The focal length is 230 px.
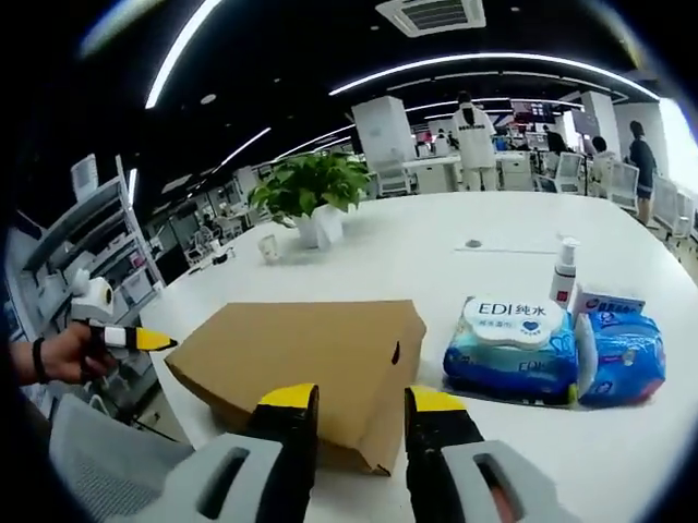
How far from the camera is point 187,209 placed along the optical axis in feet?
15.321

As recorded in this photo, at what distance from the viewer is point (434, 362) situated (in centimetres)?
25.4

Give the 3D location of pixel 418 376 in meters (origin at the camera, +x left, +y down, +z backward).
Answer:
(-0.066, 0.110, -0.245)

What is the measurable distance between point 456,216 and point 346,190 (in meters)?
0.355

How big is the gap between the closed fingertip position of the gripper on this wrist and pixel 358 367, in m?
0.028

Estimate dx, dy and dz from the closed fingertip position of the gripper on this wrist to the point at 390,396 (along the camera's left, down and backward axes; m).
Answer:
(-0.010, 0.026, -0.021)

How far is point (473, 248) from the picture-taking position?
1.509 feet

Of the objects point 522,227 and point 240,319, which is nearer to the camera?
point 240,319

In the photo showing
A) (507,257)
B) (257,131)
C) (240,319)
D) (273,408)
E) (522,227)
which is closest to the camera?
(273,408)

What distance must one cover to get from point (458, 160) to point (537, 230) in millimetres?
2794

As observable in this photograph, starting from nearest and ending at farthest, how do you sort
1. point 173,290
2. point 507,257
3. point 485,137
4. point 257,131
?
point 507,257
point 173,290
point 485,137
point 257,131

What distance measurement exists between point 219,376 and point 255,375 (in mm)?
45

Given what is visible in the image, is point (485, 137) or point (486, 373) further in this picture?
point (485, 137)

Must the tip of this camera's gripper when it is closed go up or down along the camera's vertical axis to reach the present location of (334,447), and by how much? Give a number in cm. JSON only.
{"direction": "down", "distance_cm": 3.7}

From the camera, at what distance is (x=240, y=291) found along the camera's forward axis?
0.614 metres

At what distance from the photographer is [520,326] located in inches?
6.94

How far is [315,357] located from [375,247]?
18.18 inches

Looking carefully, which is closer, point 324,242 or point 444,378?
point 444,378

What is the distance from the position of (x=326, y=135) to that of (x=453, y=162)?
4010 mm

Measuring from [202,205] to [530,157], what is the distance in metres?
7.239

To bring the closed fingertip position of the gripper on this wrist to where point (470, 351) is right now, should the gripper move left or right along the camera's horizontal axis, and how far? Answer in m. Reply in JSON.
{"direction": "right", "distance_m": 0.092}

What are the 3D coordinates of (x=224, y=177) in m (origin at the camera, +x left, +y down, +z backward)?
(3.834, -2.919, -5.161)

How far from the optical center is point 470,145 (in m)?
2.068

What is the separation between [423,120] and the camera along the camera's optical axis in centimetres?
500.1

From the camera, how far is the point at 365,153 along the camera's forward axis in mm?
4885

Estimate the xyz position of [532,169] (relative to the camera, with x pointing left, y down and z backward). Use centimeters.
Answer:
(-230.5, -149.9, -218.5)

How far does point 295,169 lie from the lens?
0.539 metres
